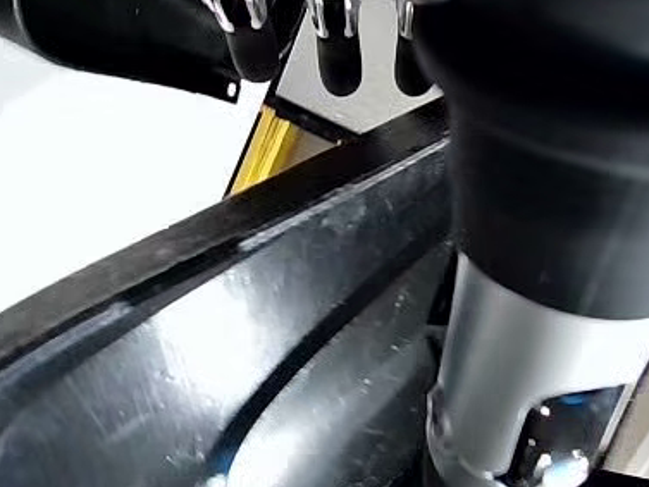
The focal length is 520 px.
2 inches: is the surface at x=80, y=286 farther than that from the camera?

Yes

distance camera the surface at x=467, y=358

3.7 inches

Camera-to-surface at x=550, y=443 range?

3.6 inches

